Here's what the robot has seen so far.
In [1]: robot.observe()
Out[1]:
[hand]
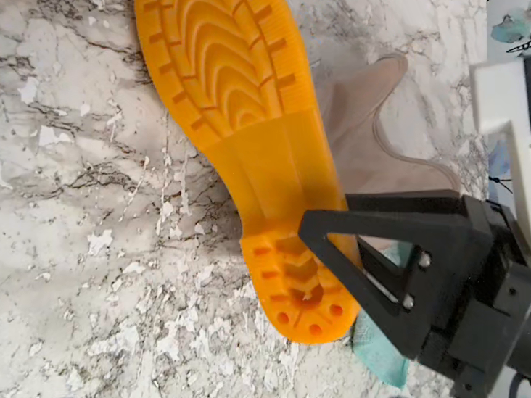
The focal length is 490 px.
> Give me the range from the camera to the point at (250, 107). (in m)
In this image, the depth of the point at (250, 107) is roughly 0.268 m.
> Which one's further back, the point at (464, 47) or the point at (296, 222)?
For the point at (464, 47) versus the point at (296, 222), the deeper object is the point at (464, 47).
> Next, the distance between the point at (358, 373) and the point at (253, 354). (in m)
Measured point to point, the point at (358, 373) and the point at (253, 354) are 0.152 m apart.
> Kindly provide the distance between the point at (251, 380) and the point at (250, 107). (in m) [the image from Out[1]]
The distance from the point at (251, 380) to the point at (250, 107) is 0.196 m.
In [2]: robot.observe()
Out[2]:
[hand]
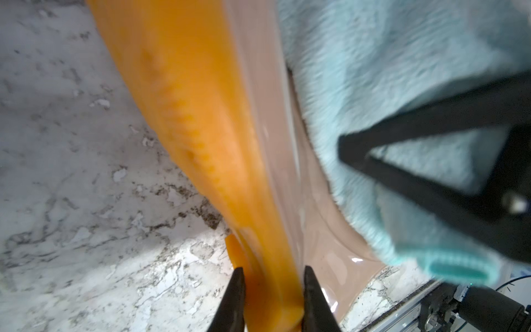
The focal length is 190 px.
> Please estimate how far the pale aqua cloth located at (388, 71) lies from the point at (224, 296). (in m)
Between the pale aqua cloth located at (388, 71) and the point at (224, 296), the distance is 0.103 m.
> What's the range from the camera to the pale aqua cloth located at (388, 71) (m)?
The pale aqua cloth located at (388, 71) sits 0.069 m from the camera.
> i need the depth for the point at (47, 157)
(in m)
The depth at the point at (47, 157) is 0.084 m.
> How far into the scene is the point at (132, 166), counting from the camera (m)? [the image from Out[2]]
The camera is separated from the point at (132, 166) by 0.098 m.
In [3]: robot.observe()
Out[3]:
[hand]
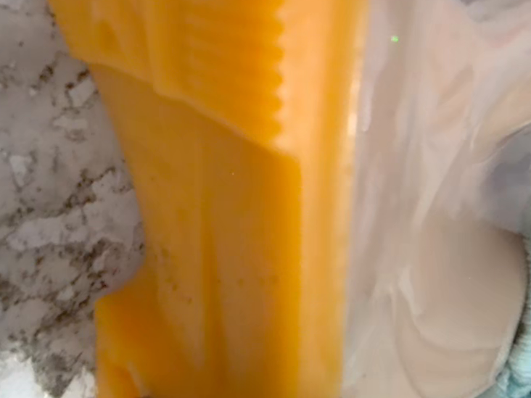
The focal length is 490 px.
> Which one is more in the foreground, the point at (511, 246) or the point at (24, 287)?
When the point at (511, 246) and the point at (24, 287) are compared by distance to the camera, the closer is the point at (24, 287).
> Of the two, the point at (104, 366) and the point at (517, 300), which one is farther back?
Comparing how far the point at (104, 366) and the point at (517, 300) are from the camera, the farther is the point at (517, 300).
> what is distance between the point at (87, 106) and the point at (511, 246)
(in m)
The estimated distance from the point at (511, 246) to the point at (87, 106) is 0.179 m.
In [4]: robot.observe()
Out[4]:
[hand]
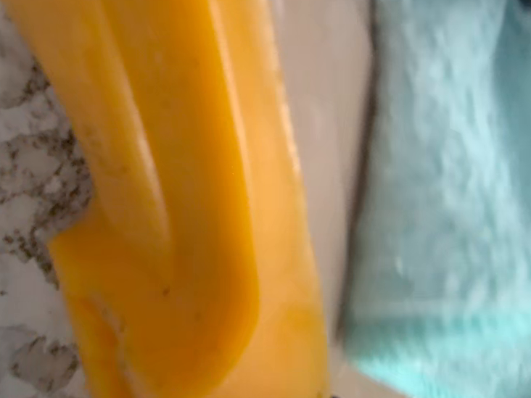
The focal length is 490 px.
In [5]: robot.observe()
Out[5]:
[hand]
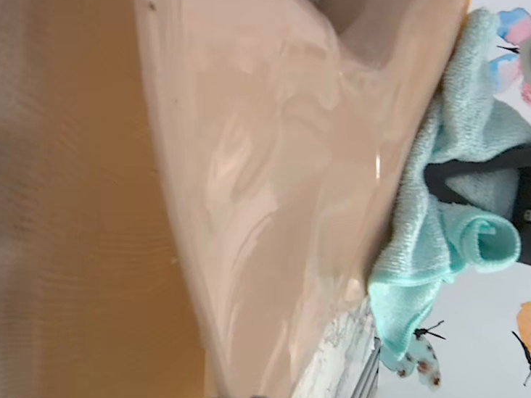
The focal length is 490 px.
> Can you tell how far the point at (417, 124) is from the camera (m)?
The camera's distance to the point at (417, 124) comes out to 0.271 m.
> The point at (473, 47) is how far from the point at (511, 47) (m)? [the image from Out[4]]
distance from the point at (511, 47) to the point at (473, 47) is roughly 0.007 m
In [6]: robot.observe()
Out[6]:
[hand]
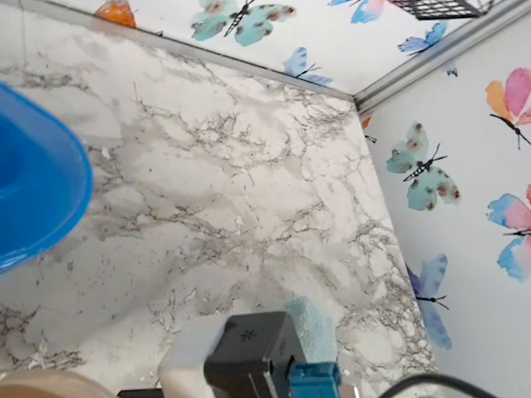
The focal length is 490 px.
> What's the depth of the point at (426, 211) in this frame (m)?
The estimated depth of the point at (426, 211) from the camera is 0.878 m.
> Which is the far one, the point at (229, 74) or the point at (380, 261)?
Comparing the point at (229, 74) with the point at (380, 261), the object at greater depth is the point at (380, 261).
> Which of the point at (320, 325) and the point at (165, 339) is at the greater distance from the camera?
In this photo, of the point at (320, 325) and the point at (165, 339), the more distant one is the point at (320, 325).
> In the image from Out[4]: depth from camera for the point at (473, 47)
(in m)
In camera coordinates, the point at (473, 47) has a depth of 0.089 m.
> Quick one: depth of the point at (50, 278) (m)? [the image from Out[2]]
From the lens, the point at (50, 278) is about 0.093 m away.
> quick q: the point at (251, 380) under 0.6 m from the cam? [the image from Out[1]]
Yes
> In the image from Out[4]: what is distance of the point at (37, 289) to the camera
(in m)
Looking through the camera, the point at (37, 289) is about 0.108 m away.
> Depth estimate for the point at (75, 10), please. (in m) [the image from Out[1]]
Measured from the camera, the point at (75, 10) is 0.255 m away.
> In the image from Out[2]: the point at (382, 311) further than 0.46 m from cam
No
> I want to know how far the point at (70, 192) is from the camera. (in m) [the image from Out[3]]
The distance between the lens and the point at (70, 192) is 0.112 m.
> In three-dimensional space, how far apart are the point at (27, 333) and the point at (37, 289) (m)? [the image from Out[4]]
The distance separating the point at (27, 333) and the point at (37, 289) is roughly 0.009 m.
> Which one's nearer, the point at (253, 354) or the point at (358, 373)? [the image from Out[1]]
In the comparison between the point at (253, 354) and the point at (358, 373), the closer to the camera is the point at (253, 354).
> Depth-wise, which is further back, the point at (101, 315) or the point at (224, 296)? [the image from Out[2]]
For the point at (101, 315) versus the point at (224, 296), the deeper object is the point at (101, 315).
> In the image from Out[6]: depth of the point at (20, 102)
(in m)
Relative to the camera, the point at (20, 102) sits at a depth of 0.144 m.
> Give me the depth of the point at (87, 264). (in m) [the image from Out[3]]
Relative to the camera, the point at (87, 264) sits at a depth of 0.119 m.
